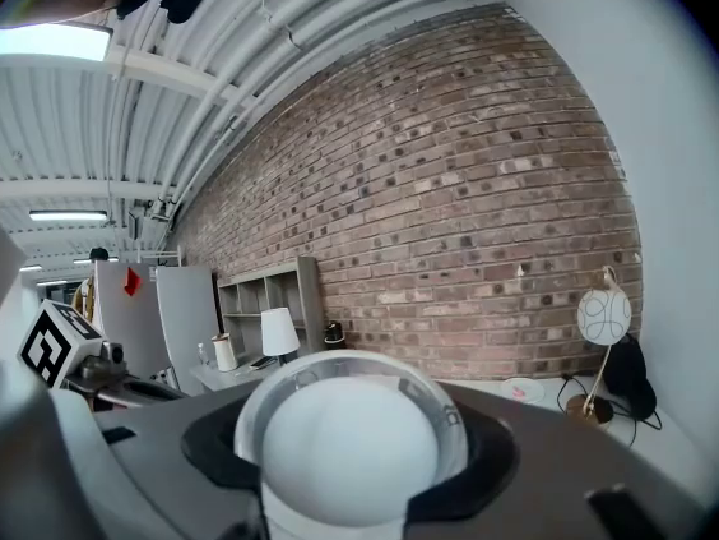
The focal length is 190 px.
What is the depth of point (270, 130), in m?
1.113
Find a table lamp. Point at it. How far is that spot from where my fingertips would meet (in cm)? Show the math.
Where the fingertips would meet: at (331, 377), depth ≈ 10.7 cm
Table lamp: at (281, 340), depth ≈ 73.0 cm
Forward = object depth - fingertip depth = 73.0 - 10.7 = 62.3 cm
Right of the fingertips ≈ -23.8 cm
Down from the fingertips ≈ 16.0 cm
Total distance = √(forward² + right² + down²) = √(62.3² + (-23.8)² + 16.0²) = 68.6 cm
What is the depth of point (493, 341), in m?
0.573
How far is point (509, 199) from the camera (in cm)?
50.1
